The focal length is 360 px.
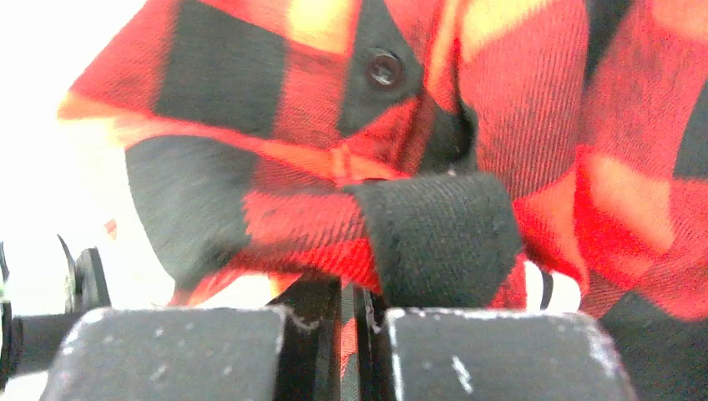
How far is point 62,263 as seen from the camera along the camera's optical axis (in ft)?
1.320

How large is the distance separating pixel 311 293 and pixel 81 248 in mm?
433

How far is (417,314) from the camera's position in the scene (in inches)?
1.35

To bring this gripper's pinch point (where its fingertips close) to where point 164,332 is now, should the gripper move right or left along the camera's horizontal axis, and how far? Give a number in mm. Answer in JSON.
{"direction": "left", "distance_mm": 16}

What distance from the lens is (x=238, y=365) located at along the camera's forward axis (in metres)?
0.031

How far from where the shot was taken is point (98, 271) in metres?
0.368

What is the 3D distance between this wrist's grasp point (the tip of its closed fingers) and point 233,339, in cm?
11.7

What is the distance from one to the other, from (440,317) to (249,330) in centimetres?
1.8

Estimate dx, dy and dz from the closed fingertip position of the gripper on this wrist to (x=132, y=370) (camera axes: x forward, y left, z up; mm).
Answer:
(-119, 17, 2)

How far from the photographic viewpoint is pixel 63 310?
0.339 m

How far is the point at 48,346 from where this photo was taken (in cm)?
31.3

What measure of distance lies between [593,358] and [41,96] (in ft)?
2.070

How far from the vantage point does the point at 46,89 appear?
1.530 feet

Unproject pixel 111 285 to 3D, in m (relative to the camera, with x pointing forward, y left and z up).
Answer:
(0.363, 0.244, -0.085)

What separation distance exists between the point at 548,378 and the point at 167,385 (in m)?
0.032

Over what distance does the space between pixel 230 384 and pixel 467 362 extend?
20 mm

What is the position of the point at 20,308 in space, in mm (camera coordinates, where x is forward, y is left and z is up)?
(315, 292, -94)

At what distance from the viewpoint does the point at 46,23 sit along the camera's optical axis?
41.4 cm

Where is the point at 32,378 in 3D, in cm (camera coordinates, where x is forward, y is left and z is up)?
(30.5, 27.2, -15.0)

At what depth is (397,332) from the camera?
0.033 meters
